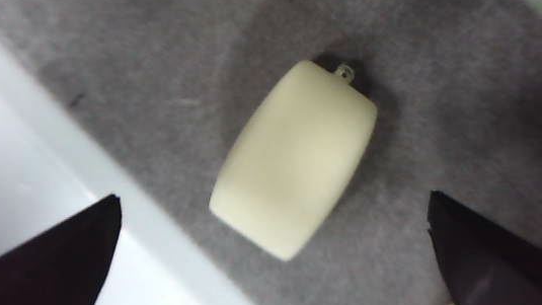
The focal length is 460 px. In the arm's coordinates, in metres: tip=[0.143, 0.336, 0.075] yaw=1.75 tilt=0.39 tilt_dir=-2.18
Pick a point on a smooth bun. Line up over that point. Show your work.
Smooth bun: at (296, 157)
Going straight down, the gripper lands at: (296, 185)
Gap right in the picture ~ 0.000 m
Gap up in the picture ~ 0.009 m
Picture right, in the arm's axes = (cos(yaw), sin(yaw)) = (cos(1.75), sin(1.75)) = (-0.178, 0.984)
Picture up, in the arm's axes = (-sin(yaw), cos(yaw)) = (-0.984, -0.178)
Move = gap right * picture right + gap up * picture up = 0.000 * (-0.178, 0.984) + 0.009 * (-0.984, -0.178) = (-0.009, -0.002) m
Goal = tip + move = (0.143, 0.336) + (-0.009, -0.002) = (0.134, 0.334) m
Distance to move = sqrt((-0.009)**2 + (-0.002)**2) = 0.009 m
Lined up before moving (within 0.02 m)? 0.009 < 0.02, so yes
